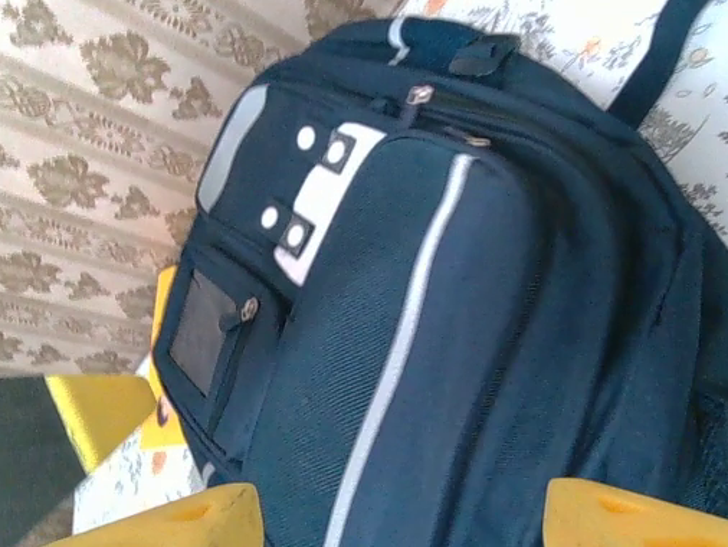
- more remote of point [331, 100] and point [131, 12]: Point [131, 12]
- distance camera to point [646, 304]: 198 mm
- more distant: point [620, 458] or point [262, 377]: Point [262, 377]
- distance from camera to point [579, 418]: 195 mm
- point [505, 301] distance from viewpoint: 211 mm
